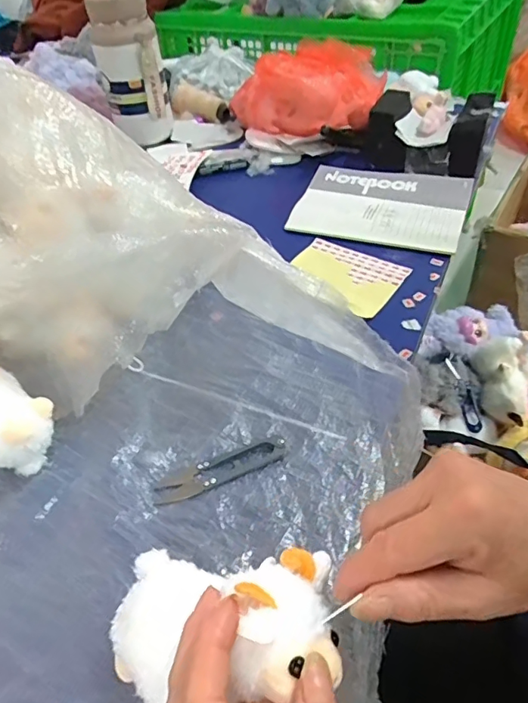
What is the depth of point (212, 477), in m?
0.376
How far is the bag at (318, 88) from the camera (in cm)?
75.8
